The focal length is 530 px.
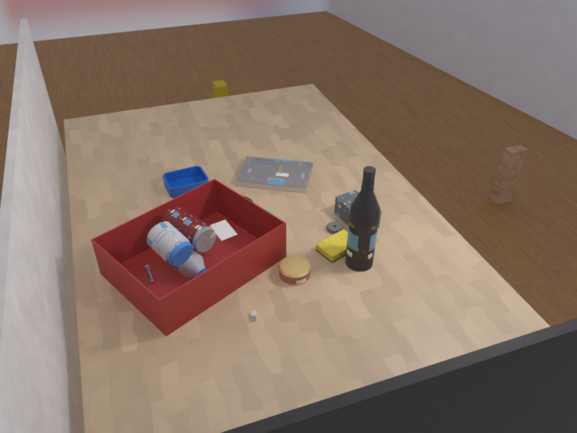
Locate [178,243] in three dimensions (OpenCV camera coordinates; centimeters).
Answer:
(-27.1, 6.7, 131.9)

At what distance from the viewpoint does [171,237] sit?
4.342 ft

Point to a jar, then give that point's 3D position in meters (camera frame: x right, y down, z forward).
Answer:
[191, 229], at (-0.249, 0.032, 1.373)

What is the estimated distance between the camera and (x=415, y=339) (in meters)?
1.26

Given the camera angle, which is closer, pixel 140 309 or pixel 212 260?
pixel 140 309

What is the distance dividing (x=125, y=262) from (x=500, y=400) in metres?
0.99

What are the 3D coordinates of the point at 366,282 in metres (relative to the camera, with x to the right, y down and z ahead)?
(0.206, 0.174, 1.408)

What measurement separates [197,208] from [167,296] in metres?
0.43

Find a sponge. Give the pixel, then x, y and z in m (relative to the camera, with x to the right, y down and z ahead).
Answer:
(333,246), at (0.125, 0.083, 1.485)

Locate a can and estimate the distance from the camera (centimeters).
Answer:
[294, 270], 139.2 centimeters

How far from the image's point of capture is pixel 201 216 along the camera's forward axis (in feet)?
5.27

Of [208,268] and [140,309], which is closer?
[140,309]

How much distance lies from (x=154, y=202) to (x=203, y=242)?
1.272ft

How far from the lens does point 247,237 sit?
1547 millimetres

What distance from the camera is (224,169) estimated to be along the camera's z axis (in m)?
1.85

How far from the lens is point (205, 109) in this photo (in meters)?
2.22

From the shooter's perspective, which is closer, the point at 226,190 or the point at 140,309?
the point at 140,309

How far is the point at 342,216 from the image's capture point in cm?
161.2

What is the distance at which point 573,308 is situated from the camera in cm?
243.2

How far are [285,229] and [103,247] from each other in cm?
47.6
